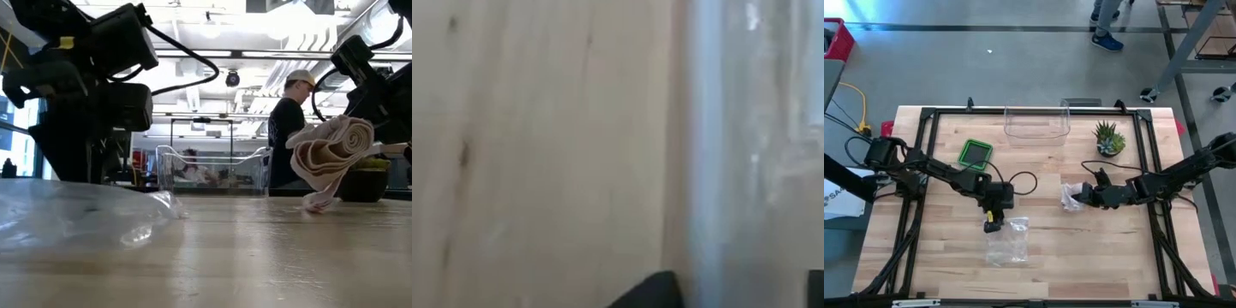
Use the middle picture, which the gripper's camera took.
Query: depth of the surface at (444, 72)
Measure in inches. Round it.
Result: ~4 in
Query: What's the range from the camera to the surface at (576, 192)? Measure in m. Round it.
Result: ~0.09 m
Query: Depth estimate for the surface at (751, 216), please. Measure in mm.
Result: ~106 mm
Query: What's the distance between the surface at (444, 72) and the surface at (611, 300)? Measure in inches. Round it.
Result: ~2 in
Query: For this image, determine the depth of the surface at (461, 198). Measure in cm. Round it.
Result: ~9 cm
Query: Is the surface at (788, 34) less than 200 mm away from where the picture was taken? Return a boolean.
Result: true
